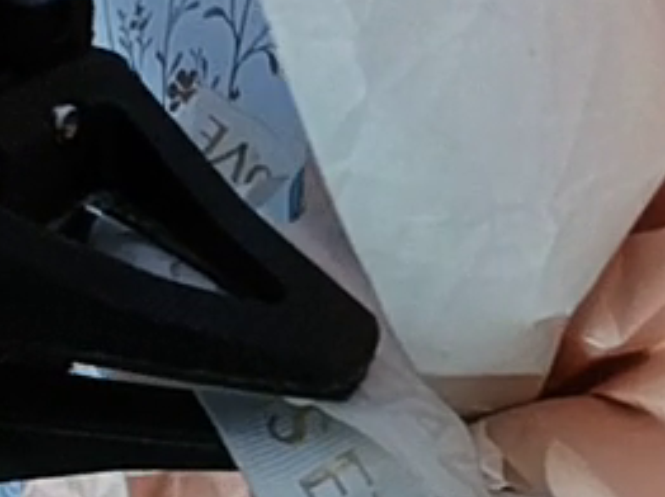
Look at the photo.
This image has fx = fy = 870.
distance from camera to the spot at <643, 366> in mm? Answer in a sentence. The spot at <643, 366> appears at a camera distance of 124 mm.
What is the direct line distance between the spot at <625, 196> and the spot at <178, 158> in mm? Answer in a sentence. Measured in 3D, the distance from the spot at <625, 196> to the spot at <178, 158> is 76 mm.
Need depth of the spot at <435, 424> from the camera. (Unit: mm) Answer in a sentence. Looking through the camera, the spot at <435, 424> is about 127 mm away.
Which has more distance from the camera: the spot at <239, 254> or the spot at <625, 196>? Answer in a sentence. Comparing the spot at <625, 196> with the spot at <239, 254>, the object at greater depth is the spot at <239, 254>.
